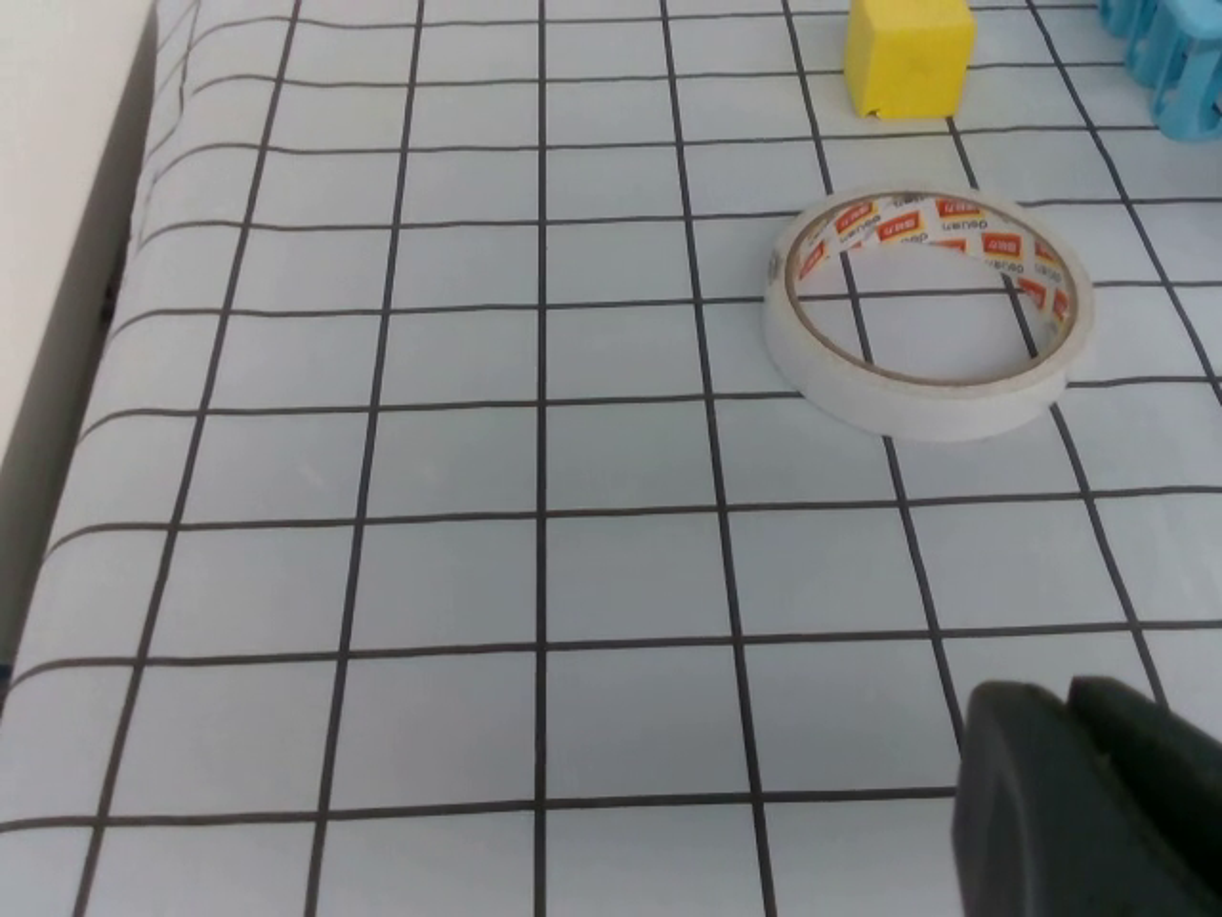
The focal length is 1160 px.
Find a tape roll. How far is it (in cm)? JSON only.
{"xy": [875, 400], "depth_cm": 33.3}
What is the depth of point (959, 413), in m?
0.330
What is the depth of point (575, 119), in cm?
44.4
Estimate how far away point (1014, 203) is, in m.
0.409
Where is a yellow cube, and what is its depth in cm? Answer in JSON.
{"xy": [909, 46], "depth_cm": 41.7}
